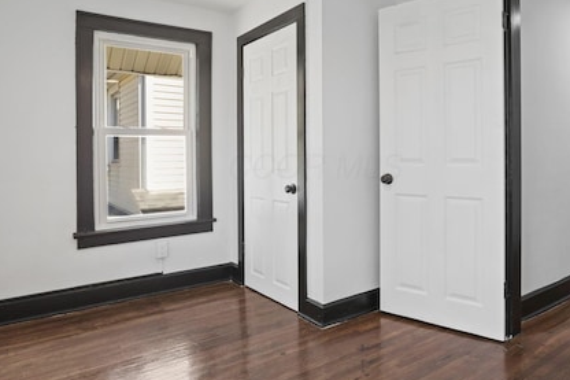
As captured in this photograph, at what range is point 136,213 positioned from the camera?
12.5 ft

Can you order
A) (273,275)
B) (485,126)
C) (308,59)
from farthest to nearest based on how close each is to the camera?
(273,275)
(308,59)
(485,126)

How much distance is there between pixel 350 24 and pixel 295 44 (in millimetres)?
433

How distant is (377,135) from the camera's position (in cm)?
320

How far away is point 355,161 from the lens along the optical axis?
10.2ft

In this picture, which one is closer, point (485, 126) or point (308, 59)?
point (485, 126)

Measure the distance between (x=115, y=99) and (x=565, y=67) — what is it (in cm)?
367

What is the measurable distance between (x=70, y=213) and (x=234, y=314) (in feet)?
4.84

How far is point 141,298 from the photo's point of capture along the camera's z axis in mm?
3705

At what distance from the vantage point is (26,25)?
10.4 feet

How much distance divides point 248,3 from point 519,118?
2445 millimetres

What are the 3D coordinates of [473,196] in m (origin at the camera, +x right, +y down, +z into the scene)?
(1.19, 0.04, 2.64)

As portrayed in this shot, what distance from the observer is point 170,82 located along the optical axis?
12.8ft

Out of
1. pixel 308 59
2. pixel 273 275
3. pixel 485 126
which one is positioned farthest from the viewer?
pixel 273 275

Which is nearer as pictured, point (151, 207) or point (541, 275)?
point (541, 275)

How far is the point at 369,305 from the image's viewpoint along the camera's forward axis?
3176 millimetres

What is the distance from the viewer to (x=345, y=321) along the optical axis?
3.03 meters

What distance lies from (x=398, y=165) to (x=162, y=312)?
2.07 m

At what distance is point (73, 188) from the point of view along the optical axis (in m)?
3.42

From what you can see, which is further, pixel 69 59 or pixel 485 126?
pixel 69 59

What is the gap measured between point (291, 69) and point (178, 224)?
170 cm

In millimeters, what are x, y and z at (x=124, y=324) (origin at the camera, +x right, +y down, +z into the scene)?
(-1115, 932, 3165)

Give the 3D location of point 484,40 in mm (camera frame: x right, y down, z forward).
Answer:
(1223, -916, 2508)
